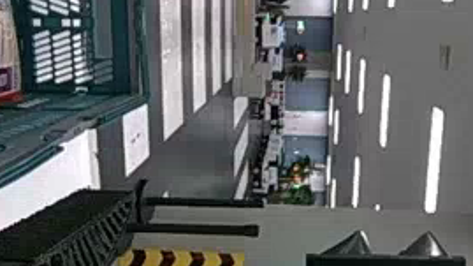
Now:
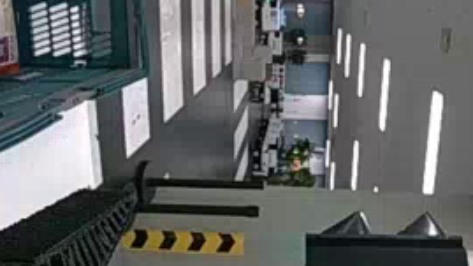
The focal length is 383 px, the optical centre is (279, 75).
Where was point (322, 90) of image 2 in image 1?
[322, 106]
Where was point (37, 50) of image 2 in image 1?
[40, 76]
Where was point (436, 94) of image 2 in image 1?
[437, 110]
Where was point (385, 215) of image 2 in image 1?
[387, 235]
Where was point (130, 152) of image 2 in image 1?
[130, 171]
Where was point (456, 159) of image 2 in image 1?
[457, 176]
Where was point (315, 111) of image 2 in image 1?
[315, 128]
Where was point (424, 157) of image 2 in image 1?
[426, 174]
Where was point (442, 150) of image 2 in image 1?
[443, 167]
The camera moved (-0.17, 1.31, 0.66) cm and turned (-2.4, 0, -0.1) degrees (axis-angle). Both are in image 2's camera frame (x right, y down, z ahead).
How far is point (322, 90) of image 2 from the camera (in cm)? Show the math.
In image 1: (322, 106)
Lens distortion: small
Without the rotation = (322, 106) rotated by (2.4, 0, 0.1) degrees = (322, 90)
Shift in x = 322 - 322 = 0 px, too small to triangulate
Depth by eye: about 1255.5 cm
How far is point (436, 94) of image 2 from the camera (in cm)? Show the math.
In image 1: (437, 110)
Lens distortion: small
Without the rotation = (437, 110) rotated by (2.4, 0, 0.1) degrees = (436, 94)
Shift in x = 436 - 436 = 0 px, too small to triangulate
Depth by eye: about 423.1 cm
